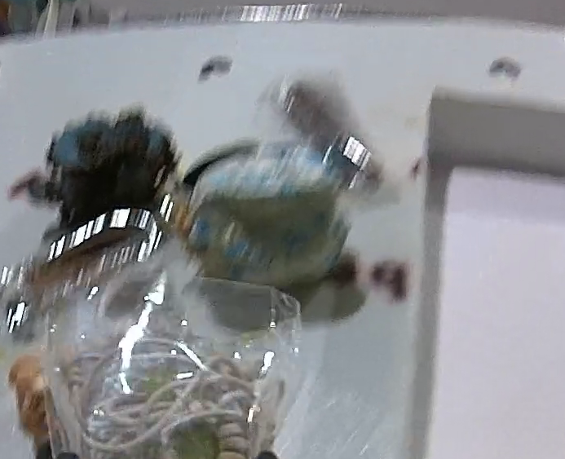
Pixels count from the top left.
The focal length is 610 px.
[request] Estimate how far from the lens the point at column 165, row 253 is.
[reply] Approximately 14 in
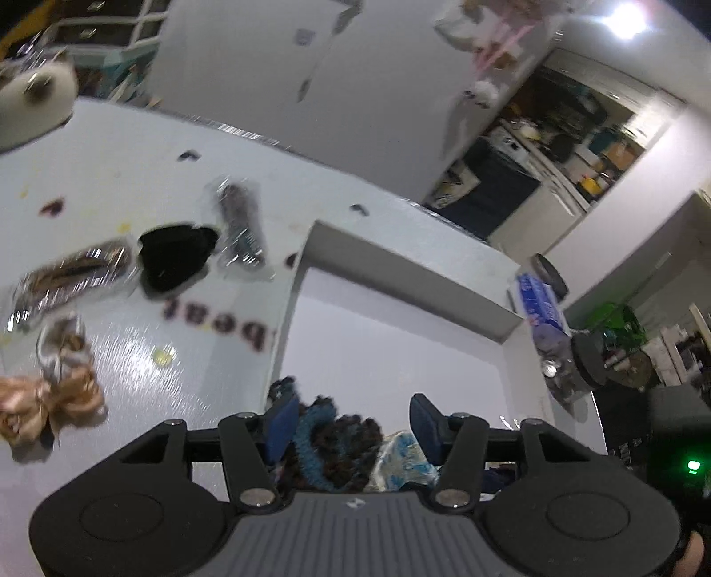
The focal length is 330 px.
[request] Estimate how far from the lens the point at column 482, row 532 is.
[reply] Approximately 2 in
